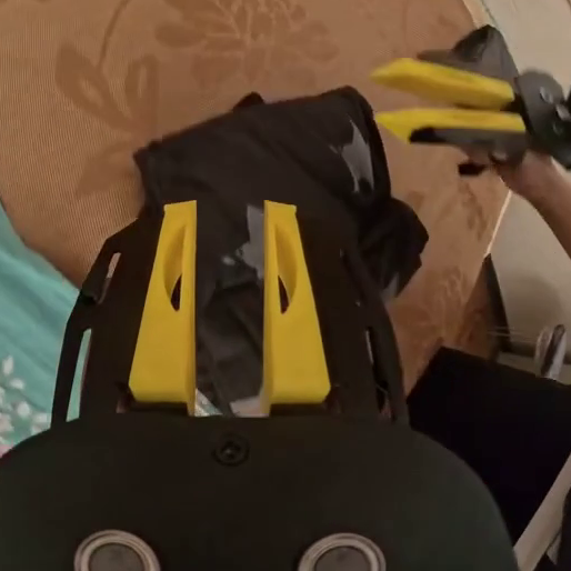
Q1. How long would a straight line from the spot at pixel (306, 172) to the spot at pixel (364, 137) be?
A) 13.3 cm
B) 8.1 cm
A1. B

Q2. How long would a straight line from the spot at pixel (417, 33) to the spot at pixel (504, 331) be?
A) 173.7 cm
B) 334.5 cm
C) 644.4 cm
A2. A

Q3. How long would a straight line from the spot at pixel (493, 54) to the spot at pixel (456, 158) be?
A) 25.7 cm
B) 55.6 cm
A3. A

